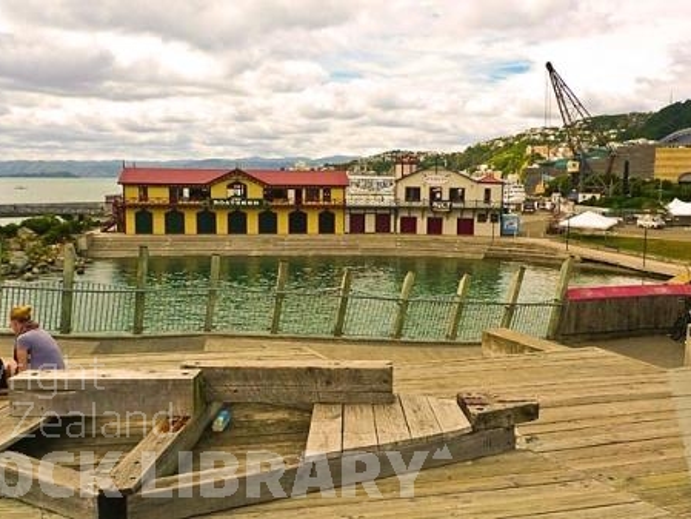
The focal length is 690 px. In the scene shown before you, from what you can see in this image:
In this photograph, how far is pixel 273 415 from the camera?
4.93 m

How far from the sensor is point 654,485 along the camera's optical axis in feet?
14.5

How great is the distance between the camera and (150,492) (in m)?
3.59

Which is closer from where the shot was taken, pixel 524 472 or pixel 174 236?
pixel 524 472

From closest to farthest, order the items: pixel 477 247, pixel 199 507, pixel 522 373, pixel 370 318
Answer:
pixel 199 507
pixel 522 373
pixel 370 318
pixel 477 247

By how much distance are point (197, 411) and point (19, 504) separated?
115 centimetres

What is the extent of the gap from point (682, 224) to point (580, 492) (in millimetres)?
80115

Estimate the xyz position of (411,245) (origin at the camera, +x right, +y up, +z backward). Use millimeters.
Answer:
(6029, 1260, -62567)

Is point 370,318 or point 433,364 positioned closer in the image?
point 433,364

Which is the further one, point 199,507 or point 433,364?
point 433,364

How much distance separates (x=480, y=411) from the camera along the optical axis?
460cm

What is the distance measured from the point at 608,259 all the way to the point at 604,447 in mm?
48016

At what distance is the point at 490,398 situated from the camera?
16.2ft

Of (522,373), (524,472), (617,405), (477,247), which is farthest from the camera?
(477,247)

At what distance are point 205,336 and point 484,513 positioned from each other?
867cm

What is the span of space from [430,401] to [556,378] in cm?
304

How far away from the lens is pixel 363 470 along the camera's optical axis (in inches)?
165

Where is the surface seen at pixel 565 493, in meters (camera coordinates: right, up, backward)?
(1.35, -1.43, -4.19)

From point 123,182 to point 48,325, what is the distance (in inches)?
1996

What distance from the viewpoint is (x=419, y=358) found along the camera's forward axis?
11.9 m

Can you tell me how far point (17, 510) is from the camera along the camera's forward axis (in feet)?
12.6

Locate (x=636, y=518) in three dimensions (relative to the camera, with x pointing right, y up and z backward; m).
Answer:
(1.66, -1.48, -3.91)

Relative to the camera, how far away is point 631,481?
4.49 meters
